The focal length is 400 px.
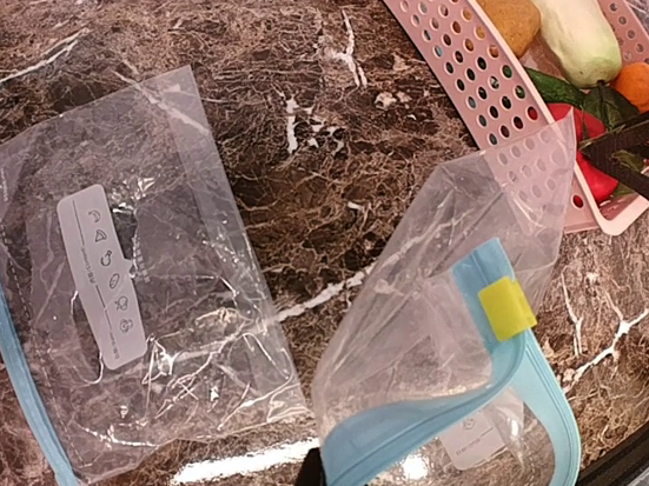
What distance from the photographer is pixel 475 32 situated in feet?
0.706

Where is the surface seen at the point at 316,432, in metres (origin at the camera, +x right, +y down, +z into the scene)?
(-0.005, 0.113, 0.223)

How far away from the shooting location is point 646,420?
0.947ft

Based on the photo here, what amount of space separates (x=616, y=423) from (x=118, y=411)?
0.405m

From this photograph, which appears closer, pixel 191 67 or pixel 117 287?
pixel 117 287

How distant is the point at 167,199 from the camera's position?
0.229m

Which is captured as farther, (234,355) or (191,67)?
(191,67)

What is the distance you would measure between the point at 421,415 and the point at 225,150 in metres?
0.206

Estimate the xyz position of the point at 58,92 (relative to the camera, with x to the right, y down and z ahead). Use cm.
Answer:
(-18.3, -10.4, 22.3)

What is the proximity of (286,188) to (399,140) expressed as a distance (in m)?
0.086

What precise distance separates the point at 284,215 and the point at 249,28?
140 mm

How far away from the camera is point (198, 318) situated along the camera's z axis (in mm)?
223

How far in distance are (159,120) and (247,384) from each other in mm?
172

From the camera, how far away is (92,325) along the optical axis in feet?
0.682

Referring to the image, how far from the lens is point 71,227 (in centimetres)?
21.3

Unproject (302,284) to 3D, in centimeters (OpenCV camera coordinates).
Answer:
(-1.3, 2.5, 24.0)

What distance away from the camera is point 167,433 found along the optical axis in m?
0.209

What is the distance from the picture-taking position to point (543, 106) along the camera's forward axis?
197 mm

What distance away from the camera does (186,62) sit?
9.63 inches

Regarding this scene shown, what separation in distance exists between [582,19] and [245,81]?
26.1 centimetres

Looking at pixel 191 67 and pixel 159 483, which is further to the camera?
pixel 191 67
